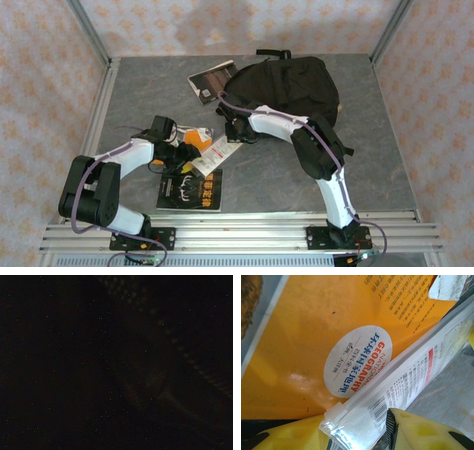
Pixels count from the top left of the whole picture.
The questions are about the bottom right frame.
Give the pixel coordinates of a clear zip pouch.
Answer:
(404, 381)

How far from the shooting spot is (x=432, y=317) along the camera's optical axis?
10.3cm

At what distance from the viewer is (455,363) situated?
20.6cm

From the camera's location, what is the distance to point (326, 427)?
0.084 m

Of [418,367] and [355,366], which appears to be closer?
[355,366]

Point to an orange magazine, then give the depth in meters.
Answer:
(310, 348), 0.064 meters

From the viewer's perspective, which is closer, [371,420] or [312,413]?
[312,413]

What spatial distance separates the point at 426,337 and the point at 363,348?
0.060 metres

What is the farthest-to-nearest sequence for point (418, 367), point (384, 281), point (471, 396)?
point (471, 396)
point (418, 367)
point (384, 281)

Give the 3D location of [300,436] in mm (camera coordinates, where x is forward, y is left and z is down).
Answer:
(63, 24, 33)

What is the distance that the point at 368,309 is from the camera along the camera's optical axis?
2.76 inches

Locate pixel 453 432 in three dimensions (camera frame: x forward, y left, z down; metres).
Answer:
(0.061, -0.042, 0.030)

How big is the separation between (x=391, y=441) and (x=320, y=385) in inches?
2.03

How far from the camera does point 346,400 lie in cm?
9.7

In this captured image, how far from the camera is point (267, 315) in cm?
4.9

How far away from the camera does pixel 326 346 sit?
0.068m

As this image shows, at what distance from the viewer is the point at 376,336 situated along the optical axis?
0.082 m

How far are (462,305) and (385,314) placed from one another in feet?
0.343

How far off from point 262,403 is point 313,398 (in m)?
0.024
